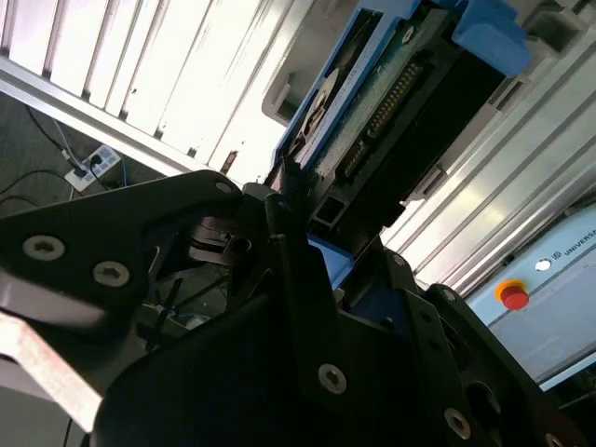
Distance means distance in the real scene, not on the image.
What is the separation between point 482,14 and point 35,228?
0.112 m

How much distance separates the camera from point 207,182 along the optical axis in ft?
0.353

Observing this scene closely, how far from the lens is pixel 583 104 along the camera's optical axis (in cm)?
37.1

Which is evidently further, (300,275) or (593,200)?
(593,200)

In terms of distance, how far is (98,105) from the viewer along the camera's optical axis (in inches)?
15.13

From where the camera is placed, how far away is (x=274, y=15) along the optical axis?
13.30 inches

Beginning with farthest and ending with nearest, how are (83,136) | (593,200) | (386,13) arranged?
(83,136) → (593,200) → (386,13)

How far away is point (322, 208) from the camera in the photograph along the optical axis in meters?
0.121

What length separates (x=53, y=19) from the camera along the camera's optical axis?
0.344 meters

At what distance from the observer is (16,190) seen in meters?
1.386

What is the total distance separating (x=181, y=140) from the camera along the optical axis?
1.328 ft

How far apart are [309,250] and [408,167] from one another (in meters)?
0.042

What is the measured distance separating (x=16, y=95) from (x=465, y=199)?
1.647ft

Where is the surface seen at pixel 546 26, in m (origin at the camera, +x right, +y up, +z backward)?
(0.212, 0.166, -0.309)

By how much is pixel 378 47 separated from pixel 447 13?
0.030 meters

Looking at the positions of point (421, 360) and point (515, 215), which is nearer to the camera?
point (421, 360)

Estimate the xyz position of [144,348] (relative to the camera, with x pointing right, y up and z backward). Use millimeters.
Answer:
(-29, -25, -71)

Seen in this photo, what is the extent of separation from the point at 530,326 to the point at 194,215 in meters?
0.542

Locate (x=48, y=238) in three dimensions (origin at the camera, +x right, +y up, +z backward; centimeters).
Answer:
(-4.6, -0.3, -6.9)

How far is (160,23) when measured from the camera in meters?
0.345

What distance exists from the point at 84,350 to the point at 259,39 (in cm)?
34.6

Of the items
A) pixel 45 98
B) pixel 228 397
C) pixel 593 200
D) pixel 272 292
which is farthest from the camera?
pixel 593 200

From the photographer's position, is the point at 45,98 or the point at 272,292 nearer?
the point at 272,292
